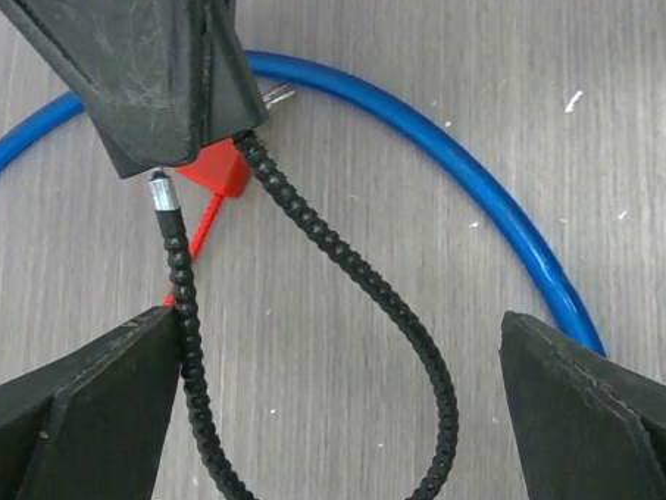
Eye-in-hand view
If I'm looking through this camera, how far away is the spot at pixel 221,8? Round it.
5 inches
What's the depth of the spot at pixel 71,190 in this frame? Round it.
14 inches
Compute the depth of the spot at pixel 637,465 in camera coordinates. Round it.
3 inches
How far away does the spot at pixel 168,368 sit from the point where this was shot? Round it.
6 inches
